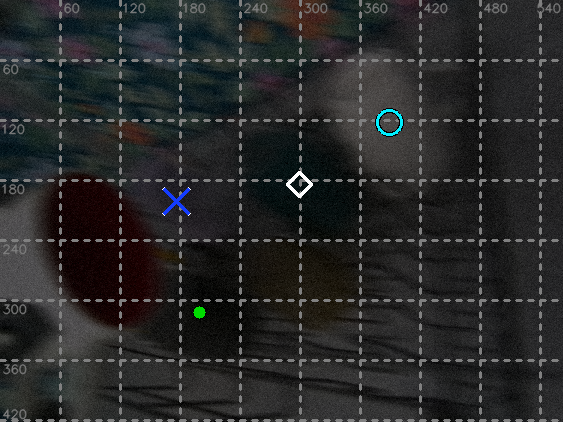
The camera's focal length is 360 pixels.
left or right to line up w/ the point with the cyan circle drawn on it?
right
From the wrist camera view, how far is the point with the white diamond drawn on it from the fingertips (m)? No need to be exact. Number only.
0.25
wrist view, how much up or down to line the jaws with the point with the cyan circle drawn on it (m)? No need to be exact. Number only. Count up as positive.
0.02
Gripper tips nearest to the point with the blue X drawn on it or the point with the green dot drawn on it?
point with the green dot drawn on it
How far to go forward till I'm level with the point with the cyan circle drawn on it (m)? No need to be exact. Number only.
0.21
